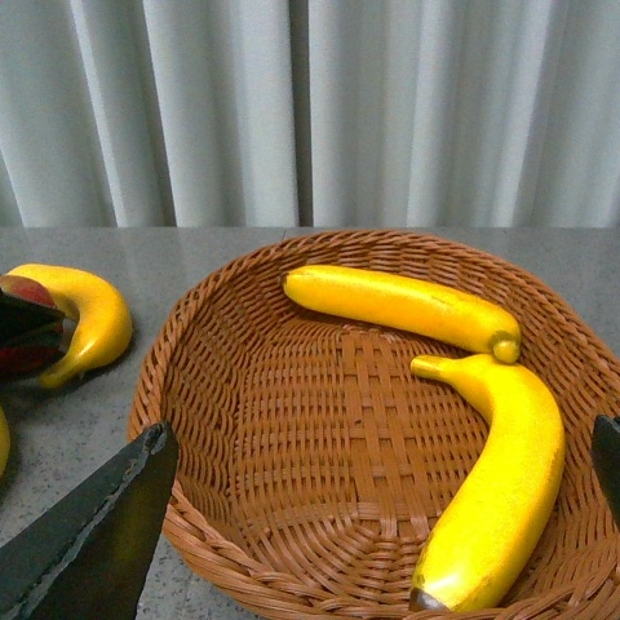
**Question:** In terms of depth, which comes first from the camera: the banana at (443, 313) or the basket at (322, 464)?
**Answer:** Closer: the basket

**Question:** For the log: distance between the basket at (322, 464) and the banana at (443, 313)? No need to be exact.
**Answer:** I get 14 cm.

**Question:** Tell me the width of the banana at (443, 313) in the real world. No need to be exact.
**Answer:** Just about 4 cm.

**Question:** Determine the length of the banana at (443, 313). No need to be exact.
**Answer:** Roughly 18 cm at its longest.

